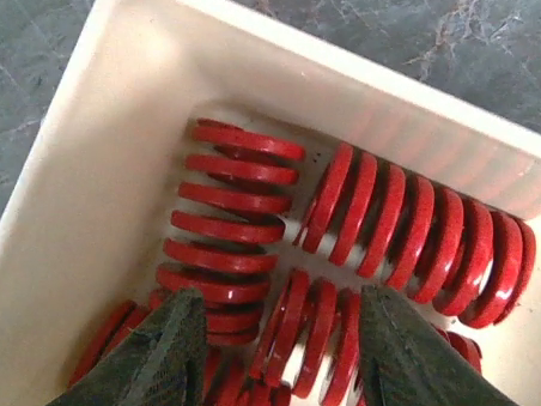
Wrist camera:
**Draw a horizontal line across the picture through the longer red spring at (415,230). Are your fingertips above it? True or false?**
false

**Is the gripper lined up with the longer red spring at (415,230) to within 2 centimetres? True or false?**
false

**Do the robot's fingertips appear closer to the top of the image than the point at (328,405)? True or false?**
true

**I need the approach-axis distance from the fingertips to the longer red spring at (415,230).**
2.2 centimetres

